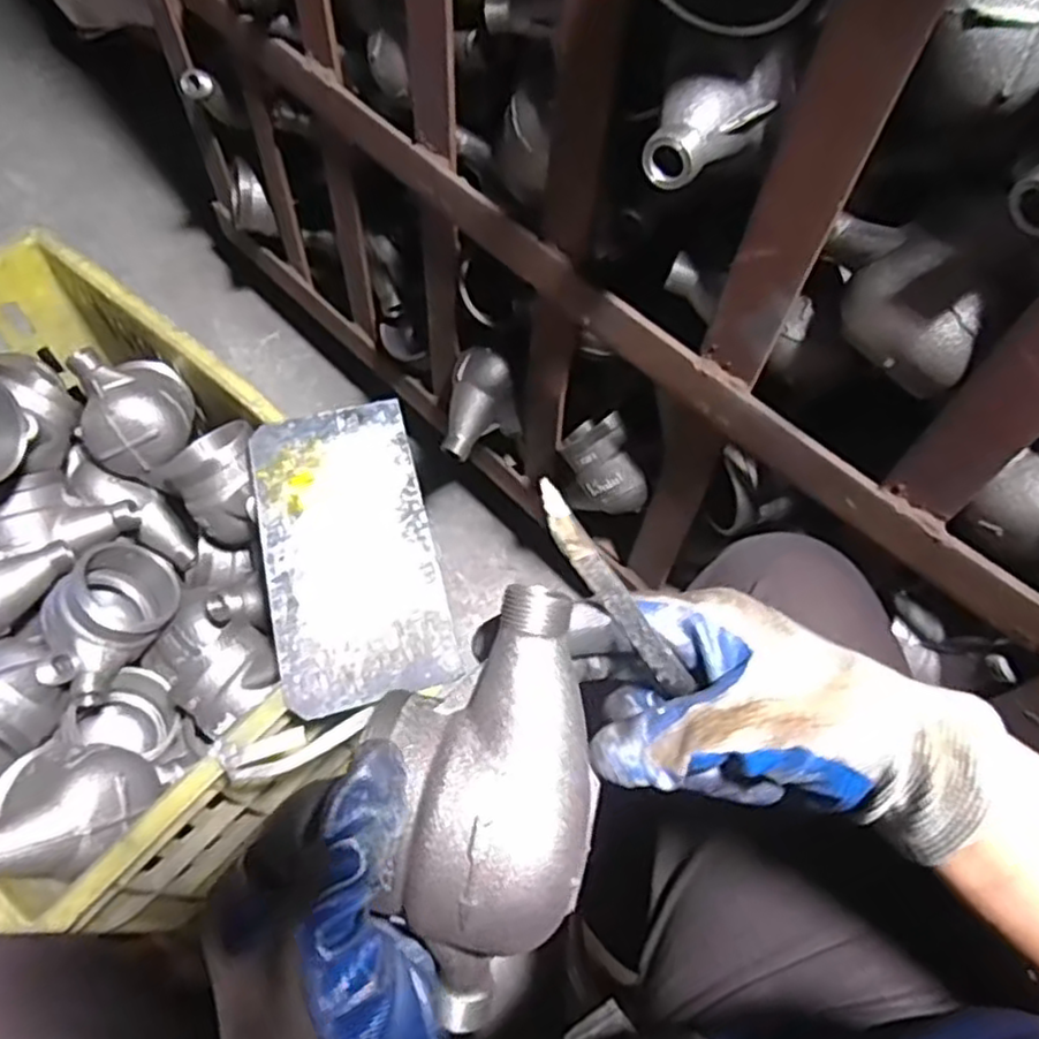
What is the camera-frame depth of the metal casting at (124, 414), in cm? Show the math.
Edge pixels: (81, 413), (197, 412)
True span parallel to the image plane ~ 10.2 cm
Span in the image = sqrt((197 - 81)**2 + (413 - 412)**2) = 116 px
Focal length ~ 790 px
Distance from the camera = focal length * true span / span in the image = 790 * 10.2 / 116 = 69.5 cm
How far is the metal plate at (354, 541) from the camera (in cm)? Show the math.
Edge pixels: (304, 416), (373, 704)
True span parallel to the image plane ~ 21.8 cm
Span in the image = sqrt((373 - 304)**2 + (704 - 416)**2) = 296 px
Distance from the camera = focal length * true span / span in the image = 790 * 21.8 / 296 = 58.2 cm
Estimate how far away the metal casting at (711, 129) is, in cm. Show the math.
Edge pixels: (640, 160), (782, 77)
True span parallel to the image plane ~ 7.6 cm
Span in the image = sqrt((782 - 640)**2 + (160 - 77)**2) = 164 px
Distance from the camera = focal length * true span / span in the image = 790 * 7.6 / 164 = 36.6 cm
